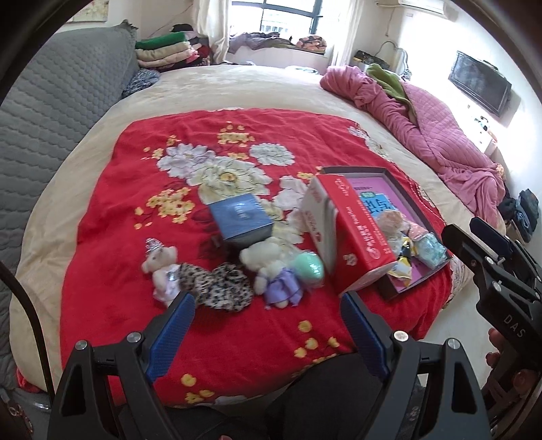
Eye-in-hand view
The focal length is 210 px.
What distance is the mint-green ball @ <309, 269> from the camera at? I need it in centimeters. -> Maybe 27.2 cm.
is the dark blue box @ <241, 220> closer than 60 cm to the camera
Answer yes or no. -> Yes.
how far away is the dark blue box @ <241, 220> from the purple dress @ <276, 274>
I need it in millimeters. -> Around 89 mm.
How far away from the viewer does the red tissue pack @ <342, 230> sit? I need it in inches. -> 10.8 in, roughly.
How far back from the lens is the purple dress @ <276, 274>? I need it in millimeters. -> Roughly 278 mm from the viewpoint.
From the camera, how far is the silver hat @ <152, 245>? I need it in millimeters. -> Maybe 271 mm.
